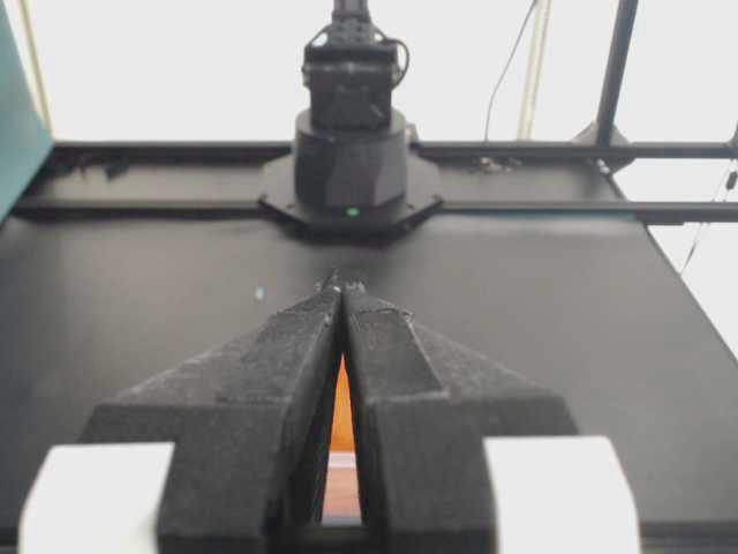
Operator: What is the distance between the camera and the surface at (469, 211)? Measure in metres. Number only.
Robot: 0.738
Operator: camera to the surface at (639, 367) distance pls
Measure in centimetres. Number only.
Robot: 52.3
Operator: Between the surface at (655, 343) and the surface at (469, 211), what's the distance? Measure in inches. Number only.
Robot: 9.7
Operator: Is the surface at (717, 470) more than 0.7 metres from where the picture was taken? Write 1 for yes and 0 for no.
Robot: 0
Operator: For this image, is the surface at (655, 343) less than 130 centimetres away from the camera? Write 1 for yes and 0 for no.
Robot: 1
